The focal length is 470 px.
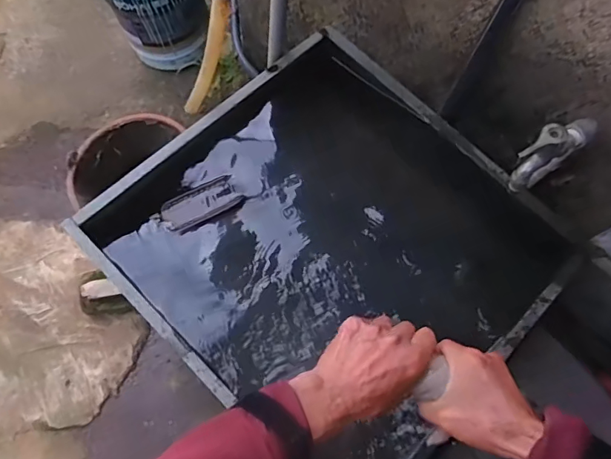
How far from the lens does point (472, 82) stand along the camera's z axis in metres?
0.717

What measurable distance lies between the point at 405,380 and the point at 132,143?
3.816ft

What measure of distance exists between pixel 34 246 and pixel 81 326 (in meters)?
0.284

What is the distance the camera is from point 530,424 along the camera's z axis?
14.94 inches

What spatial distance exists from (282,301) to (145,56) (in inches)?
47.06

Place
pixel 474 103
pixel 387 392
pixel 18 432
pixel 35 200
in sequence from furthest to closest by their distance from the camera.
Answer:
pixel 35 200
pixel 18 432
pixel 474 103
pixel 387 392

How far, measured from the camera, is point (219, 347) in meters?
0.654

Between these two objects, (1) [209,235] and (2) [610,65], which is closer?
(2) [610,65]

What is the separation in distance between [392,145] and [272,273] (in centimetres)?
33.0

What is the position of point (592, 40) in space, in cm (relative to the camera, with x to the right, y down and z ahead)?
(33.1, -21.7, 54.6)

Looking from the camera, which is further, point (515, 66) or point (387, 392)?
point (515, 66)

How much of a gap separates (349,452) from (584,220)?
0.490 m

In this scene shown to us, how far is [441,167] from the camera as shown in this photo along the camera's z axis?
814 mm

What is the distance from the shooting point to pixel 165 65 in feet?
5.134

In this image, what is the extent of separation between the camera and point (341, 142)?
0.870 m

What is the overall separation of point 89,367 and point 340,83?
100.4 centimetres

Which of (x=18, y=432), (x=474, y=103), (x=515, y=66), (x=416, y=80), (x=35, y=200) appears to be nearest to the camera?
(x=515, y=66)

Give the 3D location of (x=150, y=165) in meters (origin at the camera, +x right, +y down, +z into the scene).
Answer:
(-0.233, -0.095, 0.717)

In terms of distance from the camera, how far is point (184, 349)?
0.619 metres

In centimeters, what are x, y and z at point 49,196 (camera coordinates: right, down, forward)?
(-77.9, -9.9, 145.3)

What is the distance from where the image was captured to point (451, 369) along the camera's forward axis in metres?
0.429

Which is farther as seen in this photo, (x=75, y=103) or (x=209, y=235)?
(x=75, y=103)

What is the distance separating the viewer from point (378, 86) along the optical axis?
814 mm
